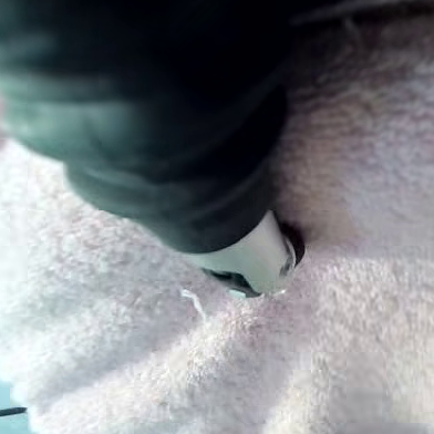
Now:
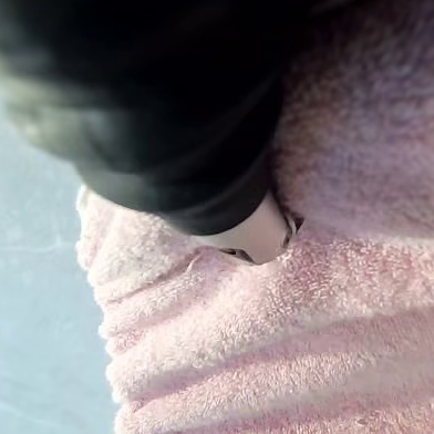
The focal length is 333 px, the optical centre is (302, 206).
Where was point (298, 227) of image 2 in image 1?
moved
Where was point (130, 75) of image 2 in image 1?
on the gripper
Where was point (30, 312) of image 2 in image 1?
out of view
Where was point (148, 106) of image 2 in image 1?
on the gripper
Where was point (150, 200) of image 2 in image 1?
on the gripper
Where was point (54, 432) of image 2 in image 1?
out of view
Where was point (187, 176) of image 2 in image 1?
on the gripper
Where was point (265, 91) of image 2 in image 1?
on the gripper
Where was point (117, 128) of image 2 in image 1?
on the gripper
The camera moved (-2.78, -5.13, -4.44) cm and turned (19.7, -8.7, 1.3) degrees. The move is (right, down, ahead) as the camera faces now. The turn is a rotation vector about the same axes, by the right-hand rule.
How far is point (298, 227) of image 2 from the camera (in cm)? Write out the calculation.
Match in image 1: it moved, so can't triangulate
Depth by eye ≈ 9.0 cm
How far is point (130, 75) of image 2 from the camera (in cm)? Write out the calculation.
Match in image 1: it moves with the camera, so can't triangulate
Depth by eye ≈ 4.2 cm
